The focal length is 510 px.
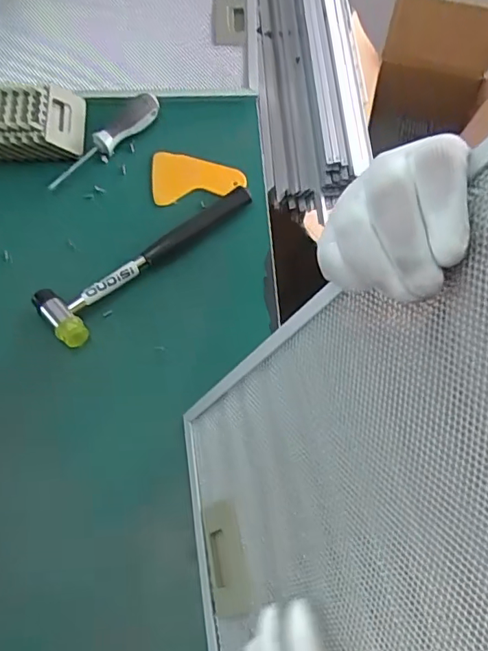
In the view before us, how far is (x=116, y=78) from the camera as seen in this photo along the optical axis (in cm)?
95.0

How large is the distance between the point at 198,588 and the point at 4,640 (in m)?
0.152

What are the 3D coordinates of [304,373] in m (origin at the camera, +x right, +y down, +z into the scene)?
(0.041, 0.033, 0.337)

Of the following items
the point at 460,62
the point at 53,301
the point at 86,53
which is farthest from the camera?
the point at 460,62

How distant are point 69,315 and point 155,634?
292 millimetres

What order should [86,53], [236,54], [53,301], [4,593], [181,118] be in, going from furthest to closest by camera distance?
1. [86,53]
2. [236,54]
3. [181,118]
4. [53,301]
5. [4,593]

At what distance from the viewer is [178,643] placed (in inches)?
15.21

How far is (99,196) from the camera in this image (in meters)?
0.590

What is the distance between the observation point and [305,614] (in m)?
0.295

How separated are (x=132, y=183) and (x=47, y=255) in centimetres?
12.3

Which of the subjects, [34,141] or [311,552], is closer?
[311,552]

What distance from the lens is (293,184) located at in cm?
136.4

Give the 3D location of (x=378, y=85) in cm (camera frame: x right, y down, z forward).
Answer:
(31.6, -54.6, 124.7)

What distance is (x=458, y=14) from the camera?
1.118 m

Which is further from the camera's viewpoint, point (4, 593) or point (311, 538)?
point (4, 593)

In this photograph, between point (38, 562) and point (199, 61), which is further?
point (199, 61)

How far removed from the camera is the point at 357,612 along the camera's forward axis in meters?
0.275

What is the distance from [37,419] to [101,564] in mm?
147

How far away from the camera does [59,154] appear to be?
1.991ft

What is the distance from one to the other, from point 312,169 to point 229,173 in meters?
0.828

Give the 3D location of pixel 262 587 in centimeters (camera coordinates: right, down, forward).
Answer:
(1.3, 18.2, 33.5)

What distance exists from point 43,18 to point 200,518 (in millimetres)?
765

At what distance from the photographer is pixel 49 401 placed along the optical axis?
49.0 cm
